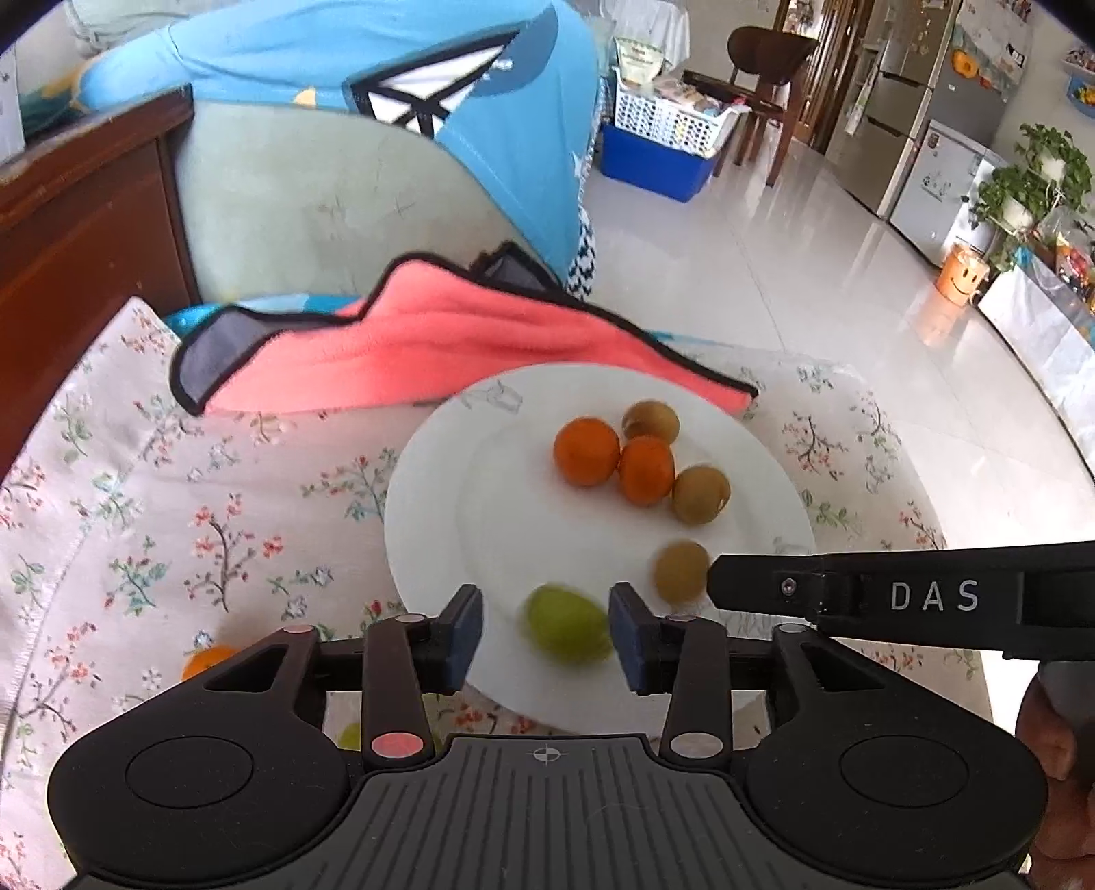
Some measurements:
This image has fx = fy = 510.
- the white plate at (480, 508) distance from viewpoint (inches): 9.1
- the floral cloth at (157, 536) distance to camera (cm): 19.7
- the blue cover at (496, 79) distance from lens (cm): 23.7
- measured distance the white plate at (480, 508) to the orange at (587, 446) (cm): 5.6
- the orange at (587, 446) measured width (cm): 3.1
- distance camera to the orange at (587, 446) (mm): 235
